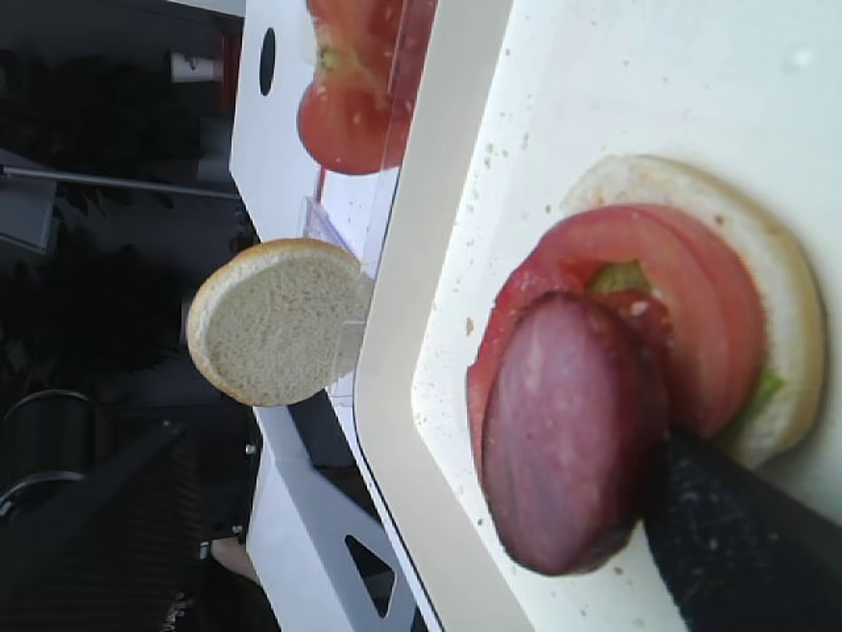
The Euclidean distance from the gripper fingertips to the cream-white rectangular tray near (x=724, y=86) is 107 mm.
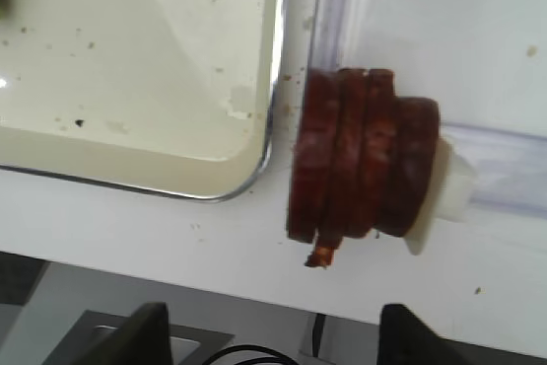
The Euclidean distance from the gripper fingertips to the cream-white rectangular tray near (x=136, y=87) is 140 mm.
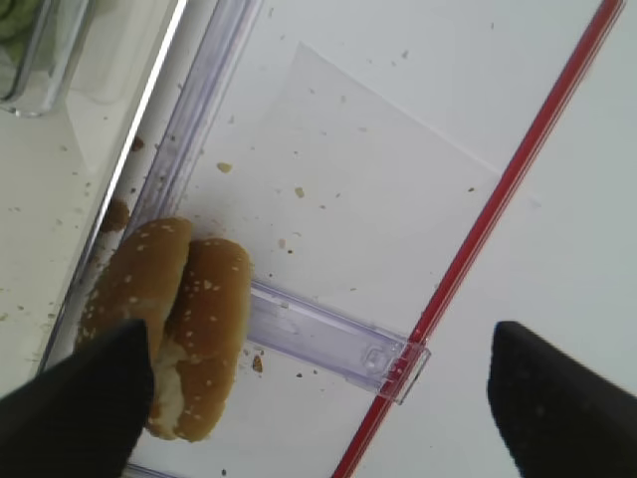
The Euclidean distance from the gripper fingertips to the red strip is 187 mm.
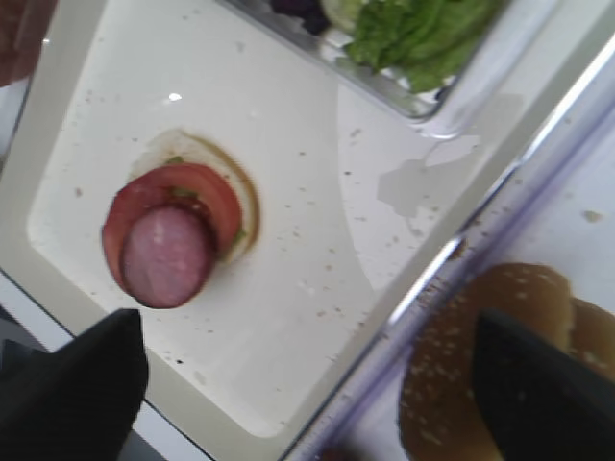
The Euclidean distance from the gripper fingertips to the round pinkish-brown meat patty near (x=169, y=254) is 141 mm.
